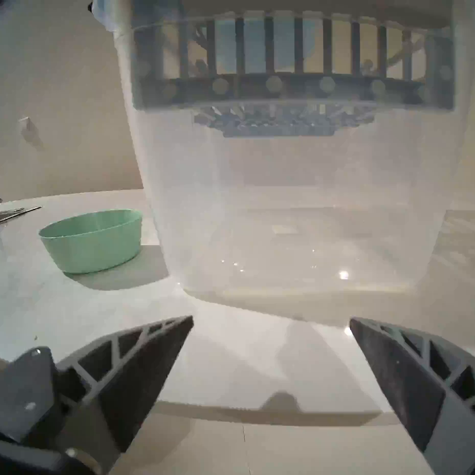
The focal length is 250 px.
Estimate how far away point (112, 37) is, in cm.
90.4
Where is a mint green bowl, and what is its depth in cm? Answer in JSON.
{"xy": [92, 240], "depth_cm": 22.8}
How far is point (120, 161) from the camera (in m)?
1.13
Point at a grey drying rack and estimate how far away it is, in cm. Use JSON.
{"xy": [290, 89], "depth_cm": 14.4}
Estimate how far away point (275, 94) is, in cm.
14.5
